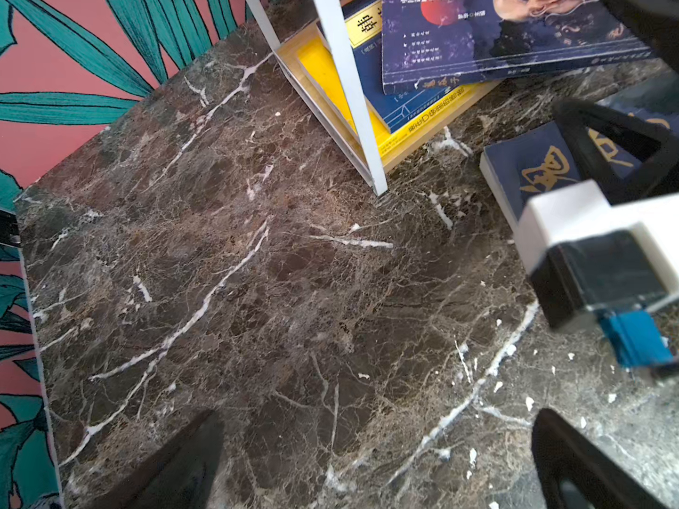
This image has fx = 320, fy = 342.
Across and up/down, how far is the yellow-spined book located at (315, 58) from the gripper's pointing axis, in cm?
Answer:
left by 5.8, up by 10.2
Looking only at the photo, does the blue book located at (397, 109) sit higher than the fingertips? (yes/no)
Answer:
Yes
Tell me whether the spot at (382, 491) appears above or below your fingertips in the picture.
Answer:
Below
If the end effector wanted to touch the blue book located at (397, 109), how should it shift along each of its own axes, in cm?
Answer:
right by 1.9, up by 6.5, forward by 22.4
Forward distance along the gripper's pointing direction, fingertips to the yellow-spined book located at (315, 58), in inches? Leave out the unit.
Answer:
11.6
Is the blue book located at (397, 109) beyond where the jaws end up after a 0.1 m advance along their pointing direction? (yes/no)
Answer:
Yes
